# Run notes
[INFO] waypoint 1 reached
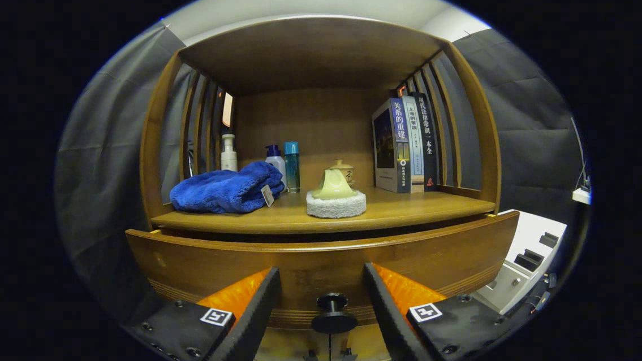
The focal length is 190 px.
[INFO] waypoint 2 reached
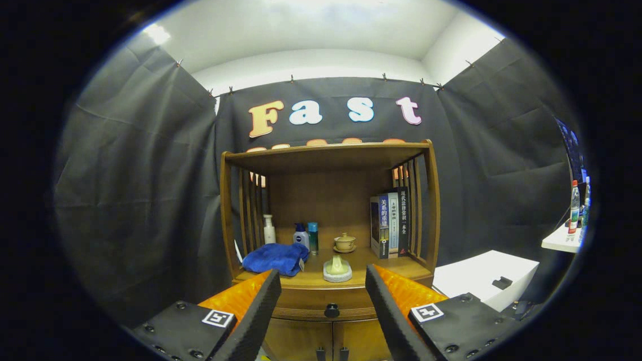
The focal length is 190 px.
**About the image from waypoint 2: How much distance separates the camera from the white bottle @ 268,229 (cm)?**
67.1

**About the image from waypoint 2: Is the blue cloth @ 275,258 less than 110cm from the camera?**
Yes

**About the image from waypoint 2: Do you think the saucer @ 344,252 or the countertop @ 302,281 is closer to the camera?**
countertop

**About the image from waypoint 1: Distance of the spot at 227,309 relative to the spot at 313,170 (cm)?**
50.5

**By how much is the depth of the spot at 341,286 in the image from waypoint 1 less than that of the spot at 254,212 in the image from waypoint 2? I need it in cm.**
50.2

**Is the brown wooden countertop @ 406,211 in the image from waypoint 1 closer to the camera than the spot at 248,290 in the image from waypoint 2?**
No

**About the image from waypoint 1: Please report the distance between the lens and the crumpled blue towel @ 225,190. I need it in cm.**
22.6

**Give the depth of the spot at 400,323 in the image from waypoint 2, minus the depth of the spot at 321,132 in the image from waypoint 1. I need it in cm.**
-49.7

